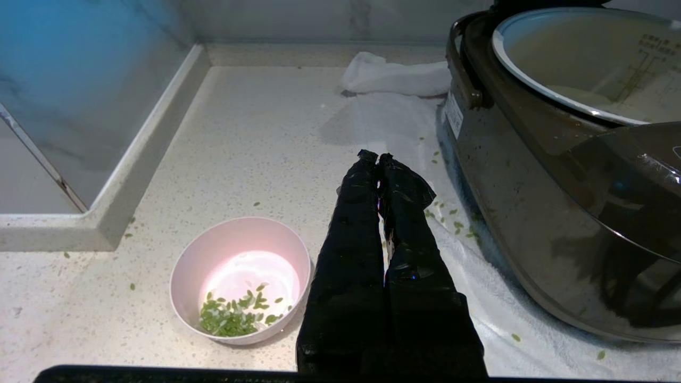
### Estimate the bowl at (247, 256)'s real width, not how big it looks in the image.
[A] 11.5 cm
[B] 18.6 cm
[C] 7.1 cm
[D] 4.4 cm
A

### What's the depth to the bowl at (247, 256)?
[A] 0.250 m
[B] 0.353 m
B

